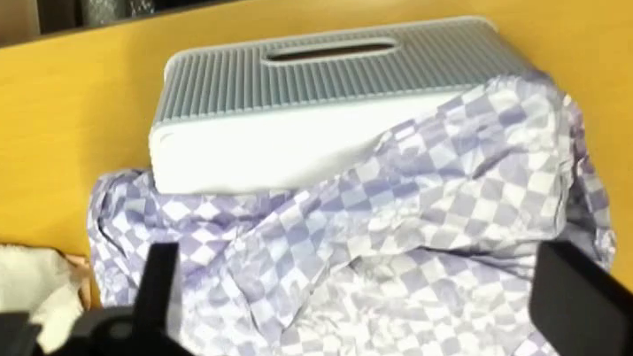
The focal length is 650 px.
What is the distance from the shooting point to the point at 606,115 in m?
0.610

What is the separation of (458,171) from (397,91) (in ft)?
0.209

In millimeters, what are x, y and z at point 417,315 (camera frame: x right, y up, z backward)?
(71, -99, -473)

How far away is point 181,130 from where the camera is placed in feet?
1.410

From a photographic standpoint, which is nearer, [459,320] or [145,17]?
[459,320]

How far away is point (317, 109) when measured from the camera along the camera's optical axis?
427mm

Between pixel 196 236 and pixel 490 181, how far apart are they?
199 millimetres

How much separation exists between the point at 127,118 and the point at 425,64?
27.8cm

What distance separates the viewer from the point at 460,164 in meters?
0.417

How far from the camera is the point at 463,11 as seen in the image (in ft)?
1.829

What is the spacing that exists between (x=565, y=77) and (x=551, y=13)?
5.9 centimetres

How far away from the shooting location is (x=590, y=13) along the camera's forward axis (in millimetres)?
566

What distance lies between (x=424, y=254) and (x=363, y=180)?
0.072 metres

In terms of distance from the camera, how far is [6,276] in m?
0.611

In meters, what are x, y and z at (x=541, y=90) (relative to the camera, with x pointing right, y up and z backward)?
(0.136, 0.053, -0.415)

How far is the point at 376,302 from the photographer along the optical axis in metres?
0.466

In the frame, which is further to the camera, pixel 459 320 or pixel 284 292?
pixel 459 320

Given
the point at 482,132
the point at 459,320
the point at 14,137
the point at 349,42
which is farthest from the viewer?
the point at 14,137

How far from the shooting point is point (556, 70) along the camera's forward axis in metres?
0.586

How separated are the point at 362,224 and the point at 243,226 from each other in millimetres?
83

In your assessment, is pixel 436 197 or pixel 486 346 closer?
pixel 436 197

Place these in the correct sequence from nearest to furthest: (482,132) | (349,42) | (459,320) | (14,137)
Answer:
(482,132)
(459,320)
(349,42)
(14,137)

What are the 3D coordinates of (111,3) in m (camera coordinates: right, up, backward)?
(-0.299, 0.254, -0.929)
